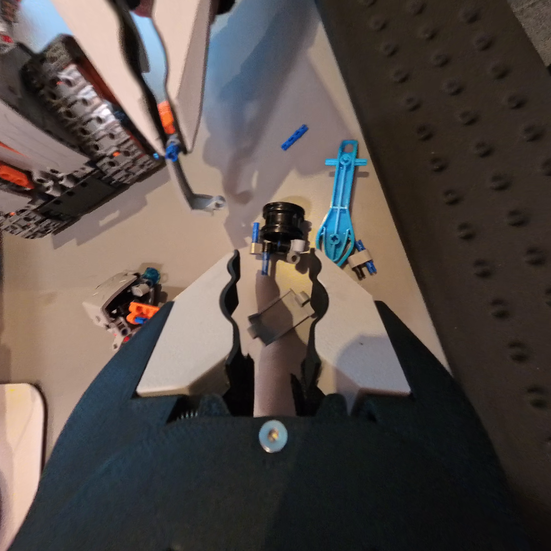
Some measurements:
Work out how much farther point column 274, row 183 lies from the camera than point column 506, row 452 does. Approximately 70 mm.
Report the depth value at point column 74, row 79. Approximately 157 mm.
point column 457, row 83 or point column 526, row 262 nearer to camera Point column 526, row 262.
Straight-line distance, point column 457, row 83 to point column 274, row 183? Approximately 128 mm.
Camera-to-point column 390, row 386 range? Approximately 62 mm.
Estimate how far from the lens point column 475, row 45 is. Approximately 140 mm.
